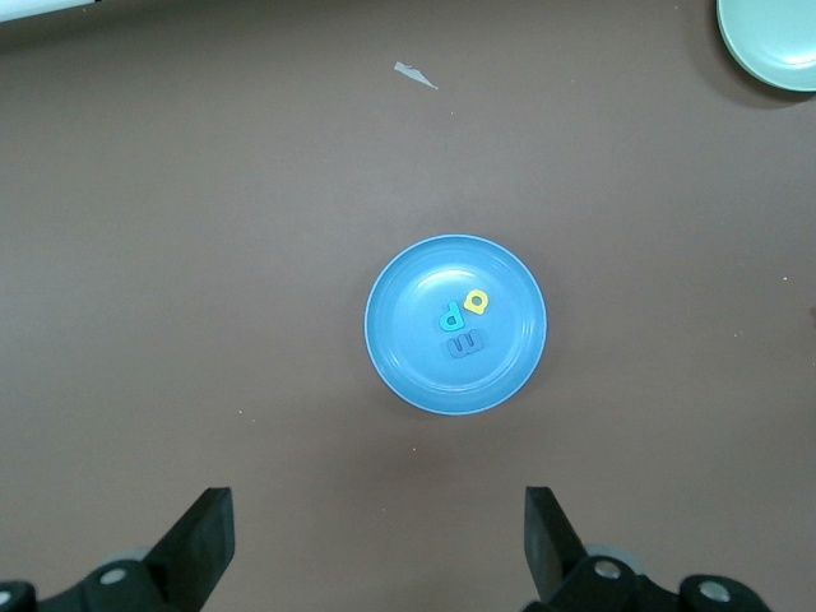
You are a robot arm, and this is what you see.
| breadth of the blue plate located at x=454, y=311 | 19.6 centimeters |
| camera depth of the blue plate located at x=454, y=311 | 54.9 centimeters |
